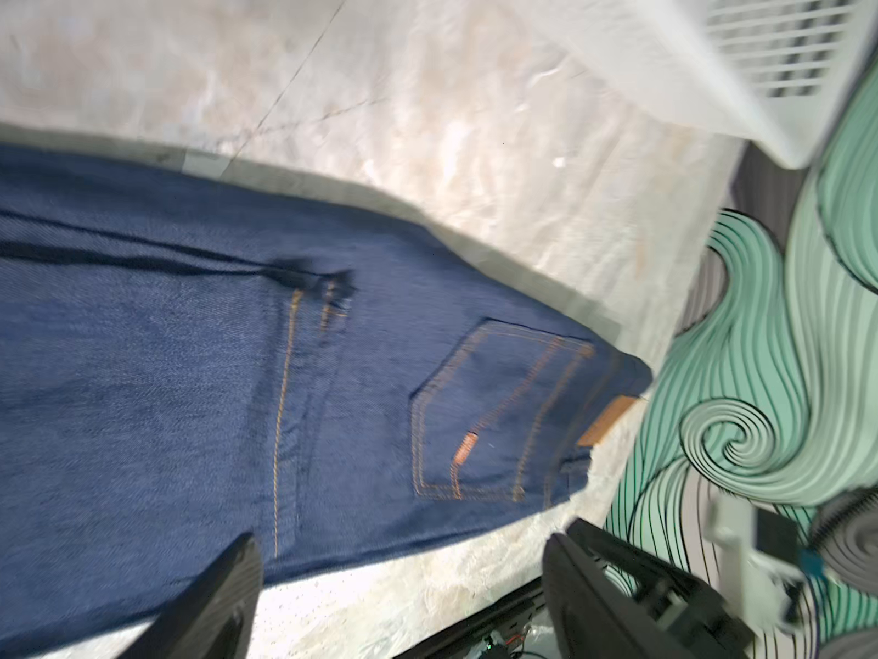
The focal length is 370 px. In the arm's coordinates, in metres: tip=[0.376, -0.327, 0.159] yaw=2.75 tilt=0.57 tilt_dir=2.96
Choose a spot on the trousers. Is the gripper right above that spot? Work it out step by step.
Trousers: at (180, 362)
Spot straight below the gripper: (272, 358)
Error right in the image: about -0.043 m
Error up in the image: about 0.007 m
Image right, in the arm's axes = (cos(yaw), sin(yaw)) = (cos(2.75), sin(2.75)) = (-0.924, 0.382)
Image up, in the arm's axes = (-sin(yaw), cos(yaw)) = (-0.382, -0.924)
Move = error right * image right + error up * image up = -0.043 * (-0.924, 0.382) + 0.007 * (-0.382, -0.924) = (0.037, -0.023) m
Goal = tip + move = (0.376, -0.327) + (0.037, -0.023) = (0.413, -0.350) m
Distance to move = sqrt(0.037^2 + (-0.023)^2) = 0.044 m
Lined up (within 0.02 m)? 0.044 >= 0.02, so no
